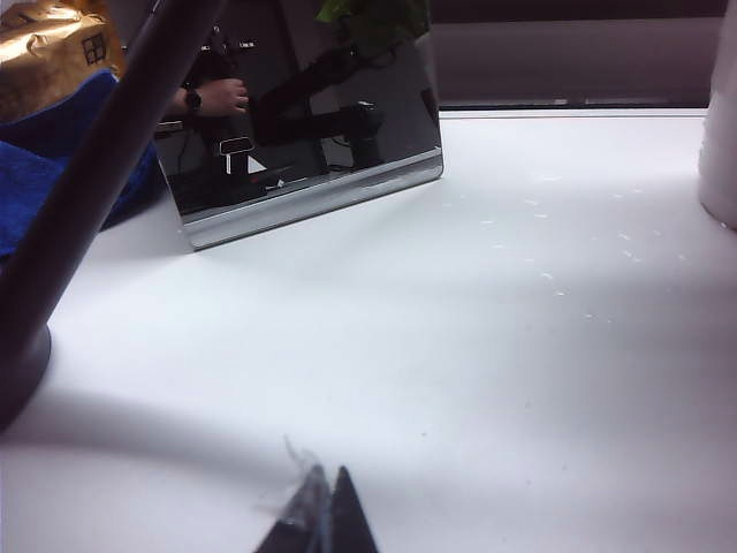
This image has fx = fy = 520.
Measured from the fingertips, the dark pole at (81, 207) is 17.4 centimetres away.
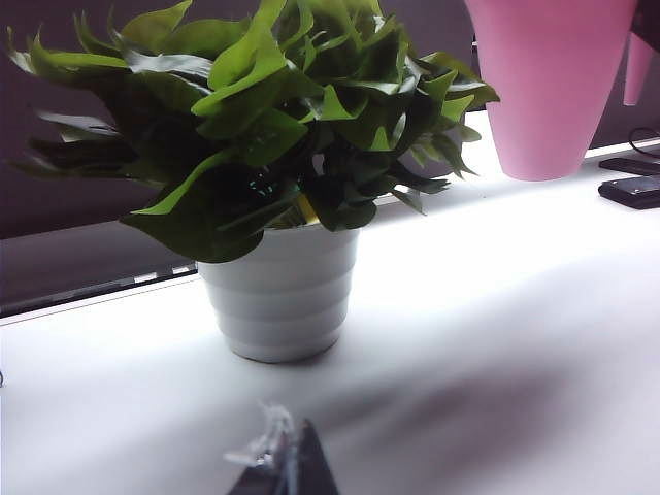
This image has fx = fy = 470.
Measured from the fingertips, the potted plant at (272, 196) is 20.3 centimetres away.
